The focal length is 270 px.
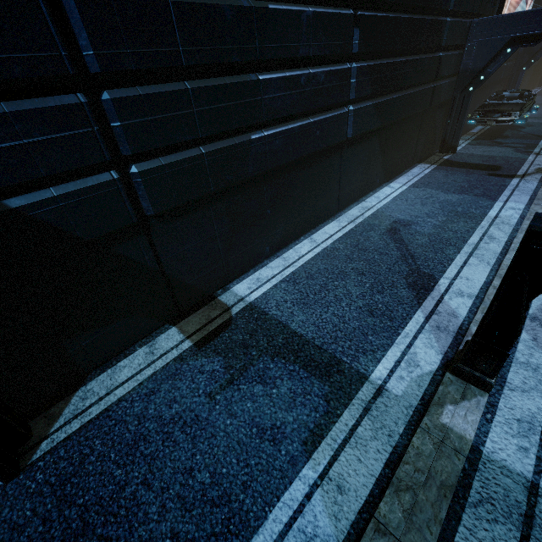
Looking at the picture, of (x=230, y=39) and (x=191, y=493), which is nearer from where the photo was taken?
(x=191, y=493)

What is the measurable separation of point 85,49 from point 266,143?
3.14 metres

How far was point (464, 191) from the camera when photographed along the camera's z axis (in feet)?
31.3

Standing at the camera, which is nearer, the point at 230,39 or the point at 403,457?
the point at 403,457

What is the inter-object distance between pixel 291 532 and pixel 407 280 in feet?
16.2

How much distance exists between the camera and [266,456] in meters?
3.54

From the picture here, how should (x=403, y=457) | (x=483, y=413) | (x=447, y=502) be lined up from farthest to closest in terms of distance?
(x=483, y=413), (x=403, y=457), (x=447, y=502)

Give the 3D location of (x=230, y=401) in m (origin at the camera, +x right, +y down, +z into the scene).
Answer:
(-0.62, 2.02, 4.18)

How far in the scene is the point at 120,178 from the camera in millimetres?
3885

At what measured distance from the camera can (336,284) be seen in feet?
20.2

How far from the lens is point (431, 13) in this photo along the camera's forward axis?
28.7 ft

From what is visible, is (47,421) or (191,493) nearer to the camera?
(191,493)

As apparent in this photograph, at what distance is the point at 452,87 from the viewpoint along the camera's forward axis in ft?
38.8

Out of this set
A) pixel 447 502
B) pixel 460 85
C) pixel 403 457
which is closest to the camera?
pixel 447 502

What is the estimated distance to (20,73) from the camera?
2.85 meters

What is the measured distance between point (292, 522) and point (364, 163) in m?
9.32

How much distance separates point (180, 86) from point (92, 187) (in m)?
1.97

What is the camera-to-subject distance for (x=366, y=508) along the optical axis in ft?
10.0

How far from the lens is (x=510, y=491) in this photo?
9.93 feet

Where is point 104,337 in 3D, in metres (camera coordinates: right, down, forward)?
(-2.93, 1.17, 4.77)

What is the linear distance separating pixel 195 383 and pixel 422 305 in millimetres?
4527

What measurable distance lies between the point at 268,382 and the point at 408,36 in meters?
10.2

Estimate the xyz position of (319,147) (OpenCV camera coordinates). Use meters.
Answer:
(1.22, -3.09, 6.80)
